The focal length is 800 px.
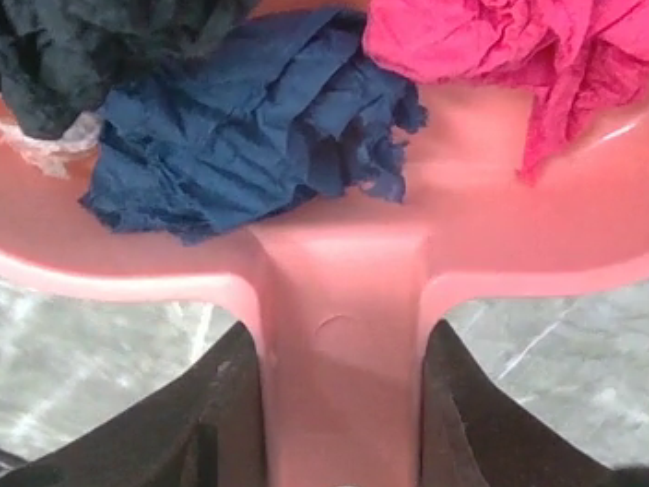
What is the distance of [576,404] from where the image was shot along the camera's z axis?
0.971 feet

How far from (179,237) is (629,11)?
74 millimetres

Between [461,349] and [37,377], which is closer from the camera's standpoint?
[461,349]

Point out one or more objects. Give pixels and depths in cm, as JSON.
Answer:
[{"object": "dustpan", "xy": [614, 233], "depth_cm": 11.8}]

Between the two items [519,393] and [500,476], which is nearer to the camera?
[500,476]

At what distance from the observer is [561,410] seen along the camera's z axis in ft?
0.976

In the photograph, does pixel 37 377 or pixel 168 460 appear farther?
pixel 37 377

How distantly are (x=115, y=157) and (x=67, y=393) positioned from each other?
226 millimetres

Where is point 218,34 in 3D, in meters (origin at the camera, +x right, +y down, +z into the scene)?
(-0.012, -0.024, 0.093)

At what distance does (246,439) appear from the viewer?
0.109m

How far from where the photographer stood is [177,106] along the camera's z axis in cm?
11.2

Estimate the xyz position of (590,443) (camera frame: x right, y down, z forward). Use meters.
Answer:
(0.102, 0.076, 0.299)

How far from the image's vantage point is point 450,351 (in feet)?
0.389

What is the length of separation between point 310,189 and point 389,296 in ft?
0.065

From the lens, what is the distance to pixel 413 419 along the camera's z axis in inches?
4.78

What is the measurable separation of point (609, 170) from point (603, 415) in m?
0.193

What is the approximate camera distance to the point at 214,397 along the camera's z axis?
3.98 inches

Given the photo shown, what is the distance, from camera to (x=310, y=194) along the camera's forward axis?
0.123m
